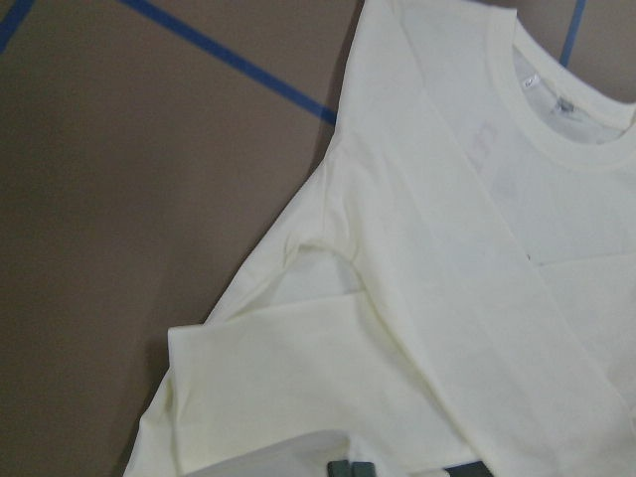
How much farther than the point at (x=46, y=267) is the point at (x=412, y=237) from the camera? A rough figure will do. 8 centimeters
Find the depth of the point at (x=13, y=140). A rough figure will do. 28 centimeters
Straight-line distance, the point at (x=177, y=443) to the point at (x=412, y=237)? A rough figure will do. 22 centimeters
